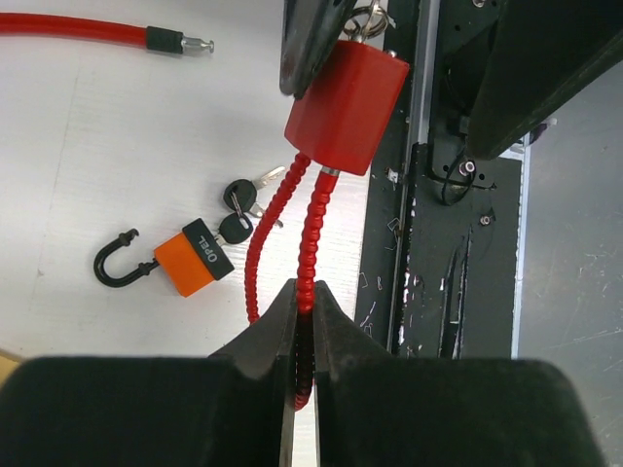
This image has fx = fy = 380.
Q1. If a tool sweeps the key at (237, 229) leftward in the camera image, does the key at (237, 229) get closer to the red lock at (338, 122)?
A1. no

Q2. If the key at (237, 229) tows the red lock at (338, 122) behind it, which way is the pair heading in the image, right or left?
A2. left

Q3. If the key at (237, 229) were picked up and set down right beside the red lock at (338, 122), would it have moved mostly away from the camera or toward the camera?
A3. toward the camera

